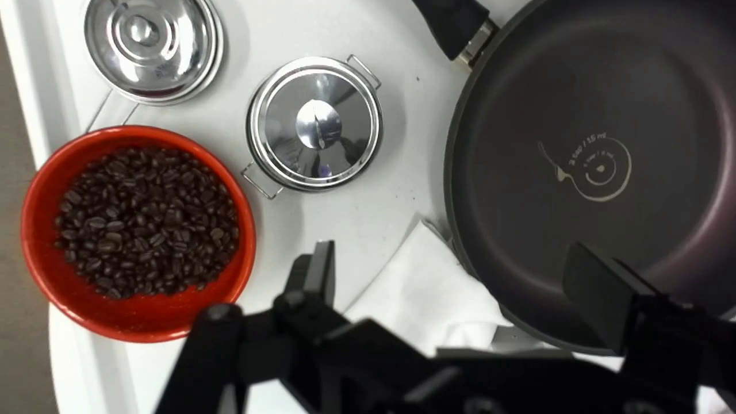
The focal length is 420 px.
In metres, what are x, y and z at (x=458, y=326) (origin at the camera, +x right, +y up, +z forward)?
(0.084, -0.112, 0.399)

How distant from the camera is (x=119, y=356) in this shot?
1.262 feet

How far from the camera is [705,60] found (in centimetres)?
34.8

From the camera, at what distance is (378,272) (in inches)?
15.29

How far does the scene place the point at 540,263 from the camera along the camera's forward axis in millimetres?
389

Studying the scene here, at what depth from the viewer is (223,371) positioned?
0.283 ft

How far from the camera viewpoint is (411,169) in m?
0.376

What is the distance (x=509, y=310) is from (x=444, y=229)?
0.089 metres

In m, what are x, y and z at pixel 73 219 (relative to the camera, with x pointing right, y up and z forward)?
(-0.242, -0.009, 0.347)

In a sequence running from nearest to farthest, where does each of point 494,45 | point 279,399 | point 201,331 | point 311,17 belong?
point 201,331, point 494,45, point 311,17, point 279,399

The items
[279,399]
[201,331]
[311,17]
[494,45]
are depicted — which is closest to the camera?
[201,331]

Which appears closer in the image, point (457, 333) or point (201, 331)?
point (201, 331)

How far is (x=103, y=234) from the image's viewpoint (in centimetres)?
35.1

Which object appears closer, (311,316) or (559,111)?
(311,316)

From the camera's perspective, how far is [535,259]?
1.275 ft

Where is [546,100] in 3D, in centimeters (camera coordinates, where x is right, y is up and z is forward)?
(15.2, 9.2, 36.1)

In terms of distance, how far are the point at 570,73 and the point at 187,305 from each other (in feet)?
1.236

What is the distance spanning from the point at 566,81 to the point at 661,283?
0.198 metres

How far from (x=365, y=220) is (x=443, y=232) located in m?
0.073

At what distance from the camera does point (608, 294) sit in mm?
129

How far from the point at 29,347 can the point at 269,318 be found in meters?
1.361

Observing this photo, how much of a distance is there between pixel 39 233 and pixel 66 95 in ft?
0.374

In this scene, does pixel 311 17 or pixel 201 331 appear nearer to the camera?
pixel 201 331
